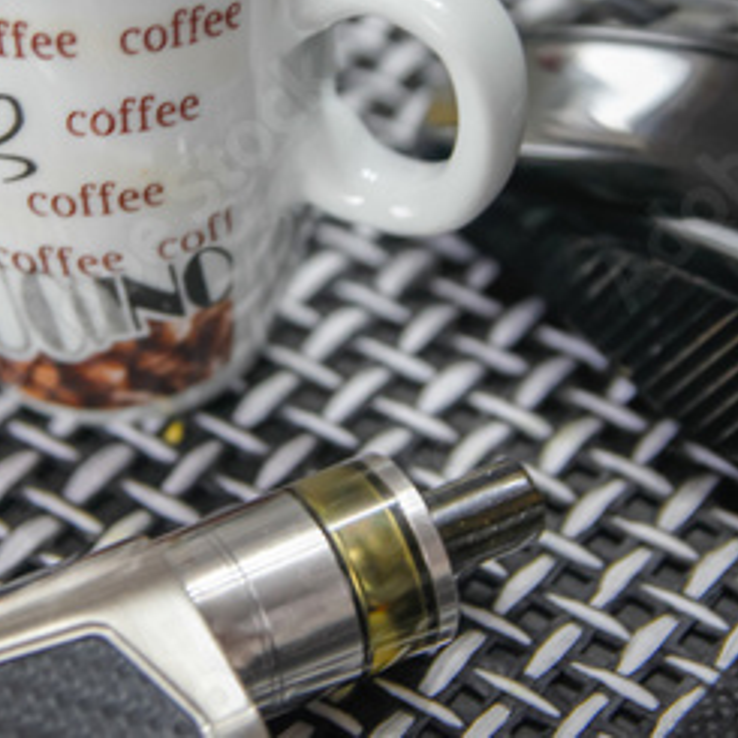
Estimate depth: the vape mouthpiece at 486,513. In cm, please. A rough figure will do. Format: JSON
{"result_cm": 26}
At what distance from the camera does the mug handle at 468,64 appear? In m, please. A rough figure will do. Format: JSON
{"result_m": 0.26}
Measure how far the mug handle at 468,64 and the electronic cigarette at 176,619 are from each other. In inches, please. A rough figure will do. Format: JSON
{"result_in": 3}
